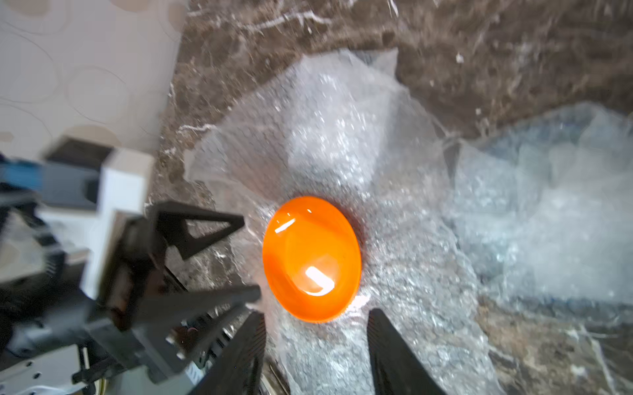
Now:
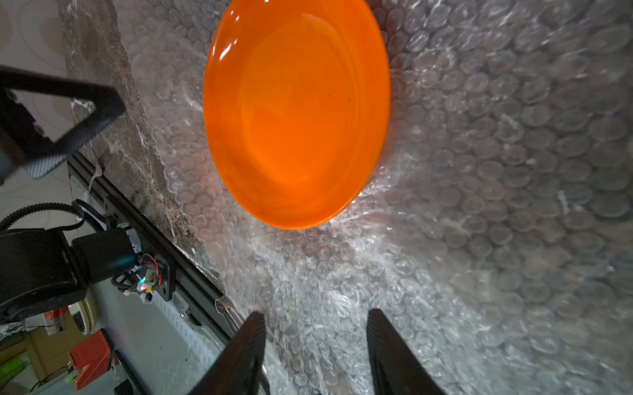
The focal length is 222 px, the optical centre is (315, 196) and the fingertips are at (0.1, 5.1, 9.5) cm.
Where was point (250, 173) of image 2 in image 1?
[286, 283]
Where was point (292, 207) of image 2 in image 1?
[311, 308]
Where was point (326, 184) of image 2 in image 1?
[331, 297]
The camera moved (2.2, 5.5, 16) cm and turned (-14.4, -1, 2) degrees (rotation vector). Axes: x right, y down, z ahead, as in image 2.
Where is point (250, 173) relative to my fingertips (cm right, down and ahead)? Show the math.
In image 1: (286, 283)
Lens distortion: small, but non-square pixels can throw off triangulation
Estimated depth: about 18.6 cm
Right of the camera = (x - centre x) * depth / focal length = (250 - 315) * 18.6 / 222 = -5.4 cm
Down from the camera = (y - centre y) * depth / focal length = (173 - 196) * 18.6 / 222 = -1.9 cm
From the fingertips = (right, down, depth) - fingertips = (-5.4, -1.9, 18.6) - (0.1, 5.1, 9.5) = (-5.5, -7.0, 9.1) cm
Would the fingertips close on that exact spot? no
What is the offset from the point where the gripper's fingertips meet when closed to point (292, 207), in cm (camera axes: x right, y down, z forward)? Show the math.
In image 1: (311, 308)
Lens distortion: small, but non-square pixels can throw off triangulation
Estimated depth: about 16.4 cm
Right of the camera = (x - centre x) * depth / focal length = (292 - 315) * 16.4 / 222 = -1.7 cm
Down from the camera = (y - centre y) * depth / focal length = (207 - 196) * 16.4 / 222 = 0.8 cm
From the fingertips = (right, down, depth) - fingertips = (-1.7, 0.8, 16.4) - (0.1, 5.1, 9.5) = (-1.8, -4.3, 6.9) cm
Would the fingertips close on that exact spot? no
